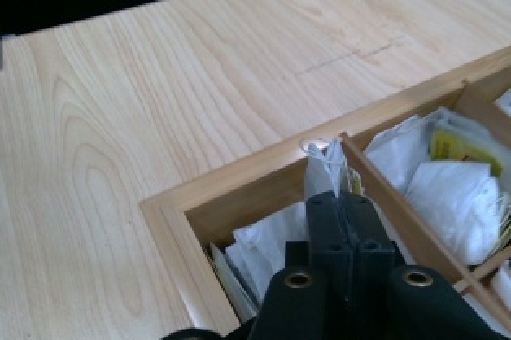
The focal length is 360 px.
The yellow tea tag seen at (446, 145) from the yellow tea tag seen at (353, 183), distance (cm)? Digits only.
5.0

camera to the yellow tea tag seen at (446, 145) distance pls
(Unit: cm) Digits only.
15.8

